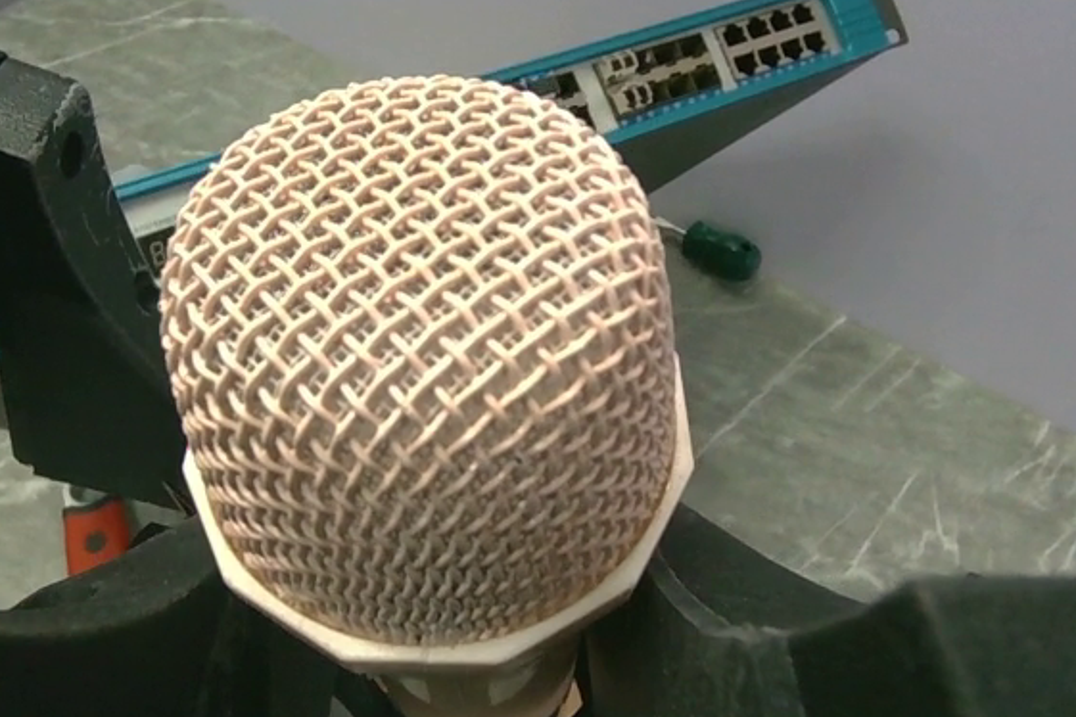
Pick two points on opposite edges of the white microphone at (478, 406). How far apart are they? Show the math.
True size ≈ 4.6 cm
Edges: (189, 448), (677, 378)
Apparent size = √((677 - 189)² + (448 - 378)²) = 493 px
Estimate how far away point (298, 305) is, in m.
0.069
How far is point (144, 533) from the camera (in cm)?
47.8
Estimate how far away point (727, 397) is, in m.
0.594
